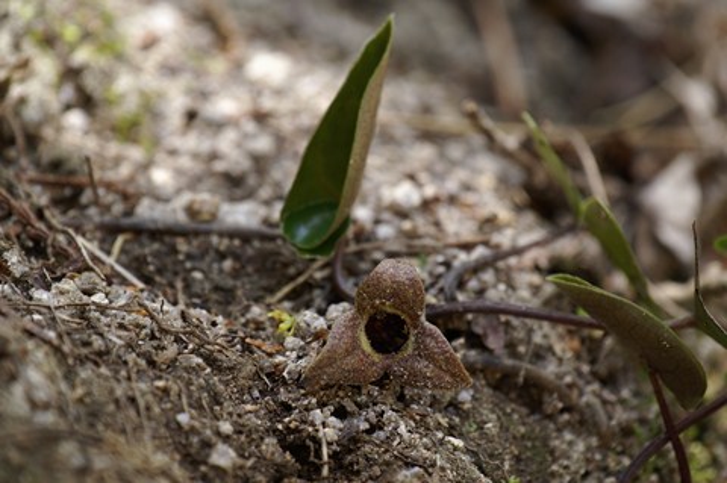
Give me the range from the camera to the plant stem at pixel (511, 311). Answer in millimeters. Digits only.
258
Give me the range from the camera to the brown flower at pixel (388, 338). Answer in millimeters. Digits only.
245
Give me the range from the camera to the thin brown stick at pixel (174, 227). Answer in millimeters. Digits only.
273
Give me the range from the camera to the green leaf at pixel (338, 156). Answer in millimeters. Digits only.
258
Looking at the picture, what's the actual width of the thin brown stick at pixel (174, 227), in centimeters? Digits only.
0.3
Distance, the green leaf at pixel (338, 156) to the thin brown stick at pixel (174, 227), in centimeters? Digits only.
4.0
